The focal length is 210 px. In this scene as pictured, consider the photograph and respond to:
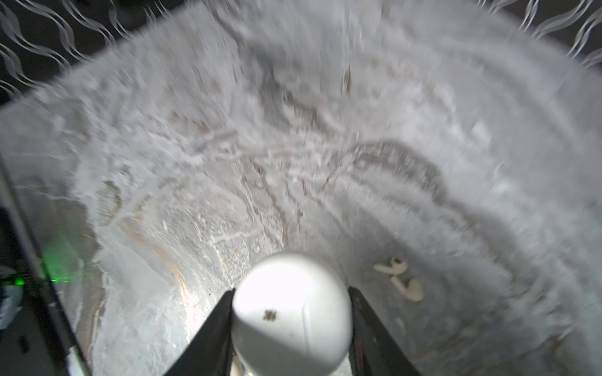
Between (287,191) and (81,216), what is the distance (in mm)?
236

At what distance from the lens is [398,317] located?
20.5cm

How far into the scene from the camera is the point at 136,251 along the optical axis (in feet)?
0.745

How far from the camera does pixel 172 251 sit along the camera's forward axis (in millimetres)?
227

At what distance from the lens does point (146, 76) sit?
309 millimetres

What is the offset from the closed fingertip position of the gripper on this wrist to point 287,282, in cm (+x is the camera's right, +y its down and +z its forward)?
(0.0, -1.5, -1.5)

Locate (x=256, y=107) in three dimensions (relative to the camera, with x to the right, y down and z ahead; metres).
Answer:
(-0.046, -0.098, 0.290)

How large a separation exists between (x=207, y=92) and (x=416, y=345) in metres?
0.369

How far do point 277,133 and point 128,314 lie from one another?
9.53 inches

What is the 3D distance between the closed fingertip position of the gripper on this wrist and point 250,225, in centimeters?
14.8

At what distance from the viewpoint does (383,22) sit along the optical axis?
0.347 meters

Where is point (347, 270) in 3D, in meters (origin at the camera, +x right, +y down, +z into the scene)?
(0.060, 0.087, 0.220)

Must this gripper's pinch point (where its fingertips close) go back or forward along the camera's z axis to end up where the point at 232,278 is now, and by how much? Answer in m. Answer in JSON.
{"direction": "forward", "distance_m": 0.124}

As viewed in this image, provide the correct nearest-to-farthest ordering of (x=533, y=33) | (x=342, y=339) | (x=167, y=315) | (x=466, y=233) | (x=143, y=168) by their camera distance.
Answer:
(x=342, y=339)
(x=167, y=315)
(x=466, y=233)
(x=143, y=168)
(x=533, y=33)

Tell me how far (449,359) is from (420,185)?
161mm

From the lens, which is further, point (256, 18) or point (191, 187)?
point (256, 18)

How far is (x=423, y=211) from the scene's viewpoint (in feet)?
0.790

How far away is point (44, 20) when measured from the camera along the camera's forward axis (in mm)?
306

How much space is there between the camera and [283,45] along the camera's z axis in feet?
1.081

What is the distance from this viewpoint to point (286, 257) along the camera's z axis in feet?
0.283

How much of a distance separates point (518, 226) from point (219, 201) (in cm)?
34.0

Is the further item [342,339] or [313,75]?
[313,75]

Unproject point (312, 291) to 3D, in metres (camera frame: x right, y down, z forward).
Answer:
(0.009, 0.039, 0.079)

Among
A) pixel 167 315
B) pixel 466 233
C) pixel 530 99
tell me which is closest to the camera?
pixel 167 315

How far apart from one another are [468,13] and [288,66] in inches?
12.75

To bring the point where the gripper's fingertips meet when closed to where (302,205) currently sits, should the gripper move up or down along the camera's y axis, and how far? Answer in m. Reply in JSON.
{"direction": "up", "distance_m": 0.025}

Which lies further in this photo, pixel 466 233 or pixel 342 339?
pixel 466 233
